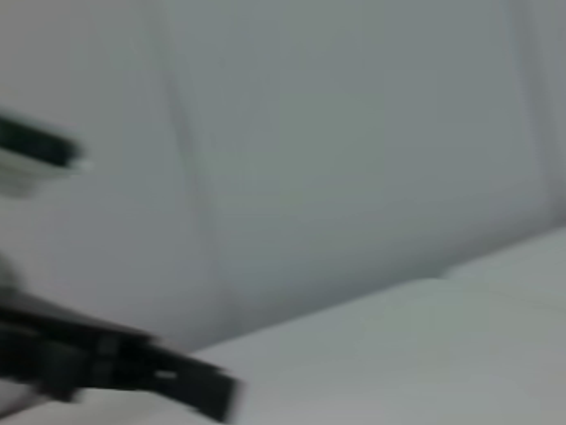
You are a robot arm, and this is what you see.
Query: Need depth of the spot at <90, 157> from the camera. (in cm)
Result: About 97.6 cm
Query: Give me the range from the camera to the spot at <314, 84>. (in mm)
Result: About 1026 mm
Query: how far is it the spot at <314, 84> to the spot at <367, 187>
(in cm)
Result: About 12.6 cm
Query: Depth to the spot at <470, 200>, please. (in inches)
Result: About 43.2 in
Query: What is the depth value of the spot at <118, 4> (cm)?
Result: About 95.6 cm
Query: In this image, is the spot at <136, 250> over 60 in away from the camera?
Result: No
